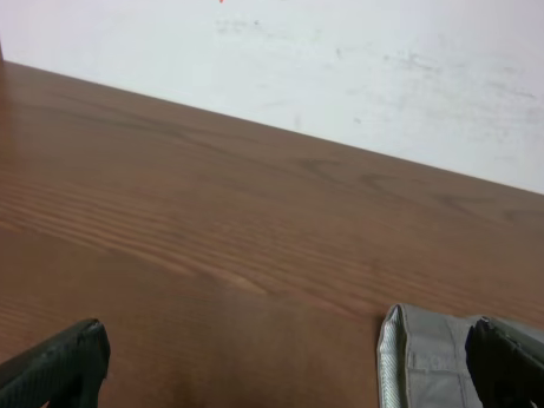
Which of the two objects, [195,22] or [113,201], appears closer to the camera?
[113,201]

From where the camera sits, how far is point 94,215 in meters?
0.361

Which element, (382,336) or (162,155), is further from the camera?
(162,155)

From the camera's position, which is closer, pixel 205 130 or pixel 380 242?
pixel 380 242

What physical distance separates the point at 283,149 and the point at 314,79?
0.113 meters

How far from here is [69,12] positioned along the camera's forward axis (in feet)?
1.869

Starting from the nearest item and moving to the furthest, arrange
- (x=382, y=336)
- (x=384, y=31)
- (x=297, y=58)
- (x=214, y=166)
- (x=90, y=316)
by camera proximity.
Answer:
1. (x=90, y=316)
2. (x=382, y=336)
3. (x=214, y=166)
4. (x=384, y=31)
5. (x=297, y=58)

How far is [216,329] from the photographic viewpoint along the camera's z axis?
0.280 m

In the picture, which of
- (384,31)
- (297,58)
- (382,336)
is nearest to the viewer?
(382,336)

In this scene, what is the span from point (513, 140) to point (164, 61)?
531mm

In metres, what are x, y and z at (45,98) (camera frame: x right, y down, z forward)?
(-0.315, -0.147, 0.544)

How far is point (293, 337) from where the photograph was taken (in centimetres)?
28.5

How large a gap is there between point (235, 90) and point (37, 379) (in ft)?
1.803

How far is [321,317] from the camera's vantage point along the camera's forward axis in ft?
1.003

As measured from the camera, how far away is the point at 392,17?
0.495 meters

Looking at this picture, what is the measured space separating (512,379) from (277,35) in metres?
0.533

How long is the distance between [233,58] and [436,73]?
0.945 ft

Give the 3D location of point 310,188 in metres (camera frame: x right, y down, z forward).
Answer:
(0.048, -0.020, 0.470)

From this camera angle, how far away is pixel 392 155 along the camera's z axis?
0.590 m

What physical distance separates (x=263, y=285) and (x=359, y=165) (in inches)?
11.27

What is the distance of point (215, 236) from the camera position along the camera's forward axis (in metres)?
0.366

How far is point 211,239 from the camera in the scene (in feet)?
1.182

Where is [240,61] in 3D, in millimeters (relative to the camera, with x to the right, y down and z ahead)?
(-46, -207, 561)
